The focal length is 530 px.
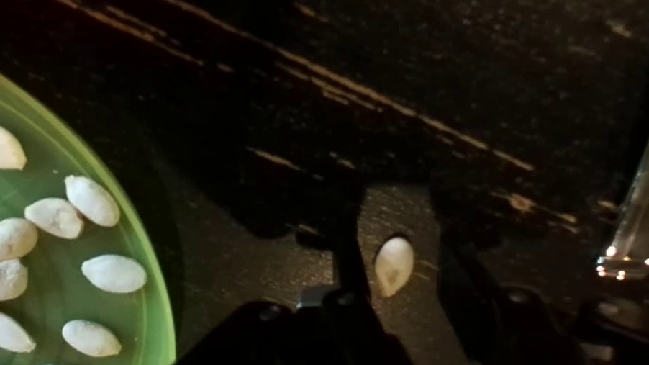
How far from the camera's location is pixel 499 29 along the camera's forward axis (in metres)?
0.15

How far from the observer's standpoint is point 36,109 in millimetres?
142

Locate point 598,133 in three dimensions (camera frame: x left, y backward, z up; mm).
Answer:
(-81, -161, 14)

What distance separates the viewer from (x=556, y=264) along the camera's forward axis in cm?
17.3

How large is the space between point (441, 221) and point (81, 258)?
0.380 ft

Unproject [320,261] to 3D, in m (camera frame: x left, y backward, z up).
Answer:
(0.001, -0.173, -0.026)

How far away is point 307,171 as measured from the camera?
16.4cm

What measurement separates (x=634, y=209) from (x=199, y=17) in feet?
0.47

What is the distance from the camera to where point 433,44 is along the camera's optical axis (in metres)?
0.15

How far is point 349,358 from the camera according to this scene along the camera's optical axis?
0.313ft

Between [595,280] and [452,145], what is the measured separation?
68 mm

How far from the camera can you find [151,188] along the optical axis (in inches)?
6.49

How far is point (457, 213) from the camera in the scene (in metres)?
0.17

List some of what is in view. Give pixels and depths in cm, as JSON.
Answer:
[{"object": "green plate", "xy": [152, 333], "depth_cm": 17.1}]

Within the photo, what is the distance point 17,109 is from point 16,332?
0.243 ft

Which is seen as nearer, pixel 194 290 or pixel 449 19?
pixel 449 19
